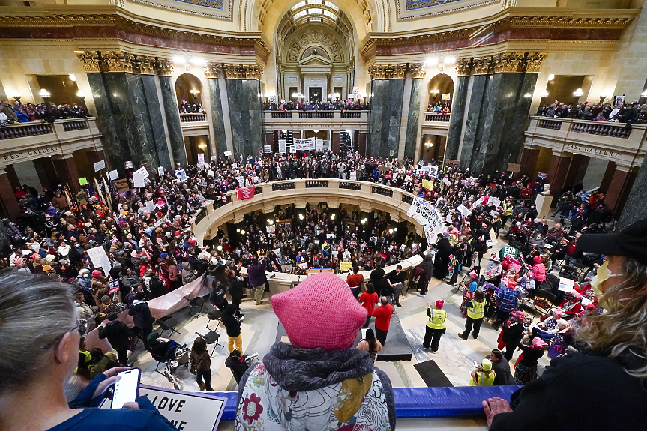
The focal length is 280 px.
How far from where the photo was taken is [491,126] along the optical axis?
58.5 ft

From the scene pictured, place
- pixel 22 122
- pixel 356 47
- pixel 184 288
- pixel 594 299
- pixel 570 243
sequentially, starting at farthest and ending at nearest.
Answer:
pixel 356 47 → pixel 22 122 → pixel 570 243 → pixel 184 288 → pixel 594 299

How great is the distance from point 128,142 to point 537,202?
76.9 ft

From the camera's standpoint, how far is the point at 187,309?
824 centimetres

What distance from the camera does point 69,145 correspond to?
1555cm

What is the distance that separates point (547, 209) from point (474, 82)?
9849 millimetres

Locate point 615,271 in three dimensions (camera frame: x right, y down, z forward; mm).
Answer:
(1376, 265, 1339)

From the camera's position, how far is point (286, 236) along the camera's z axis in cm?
1711

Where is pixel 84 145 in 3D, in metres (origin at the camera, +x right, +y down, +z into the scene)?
(-13.85, -4.08, 16.47)

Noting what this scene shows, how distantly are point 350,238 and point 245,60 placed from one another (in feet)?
54.4

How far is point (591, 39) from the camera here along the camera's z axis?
659 inches

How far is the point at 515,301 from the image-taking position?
6.77 meters

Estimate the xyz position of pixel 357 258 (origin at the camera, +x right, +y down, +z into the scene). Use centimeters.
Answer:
(175, 220, 1442)

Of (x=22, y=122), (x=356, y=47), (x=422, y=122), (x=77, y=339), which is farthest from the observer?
(x=356, y=47)

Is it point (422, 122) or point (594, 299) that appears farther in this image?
point (422, 122)

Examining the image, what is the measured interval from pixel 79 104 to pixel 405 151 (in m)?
23.6

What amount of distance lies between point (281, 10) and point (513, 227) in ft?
90.6

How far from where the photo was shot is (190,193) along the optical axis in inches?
612

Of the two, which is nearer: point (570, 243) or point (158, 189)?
point (570, 243)

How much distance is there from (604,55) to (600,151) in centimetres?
884

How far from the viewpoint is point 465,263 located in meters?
10.8

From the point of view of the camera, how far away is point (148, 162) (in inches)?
734

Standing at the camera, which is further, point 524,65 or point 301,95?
point 301,95
